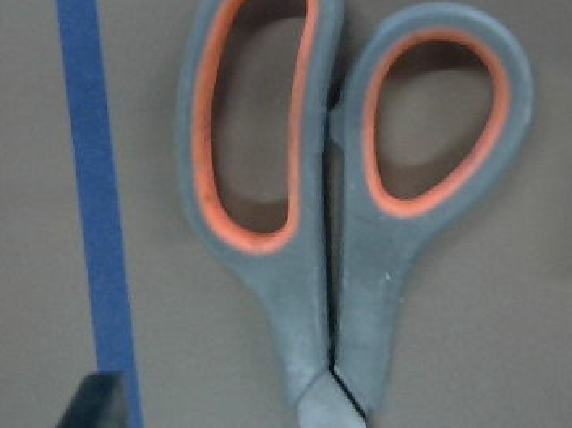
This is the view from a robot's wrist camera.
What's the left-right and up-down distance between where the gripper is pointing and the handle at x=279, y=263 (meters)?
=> 0.016 to the left, 0.024 up
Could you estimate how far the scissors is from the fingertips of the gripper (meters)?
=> 0.015
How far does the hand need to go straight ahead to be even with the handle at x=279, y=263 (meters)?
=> 0.011
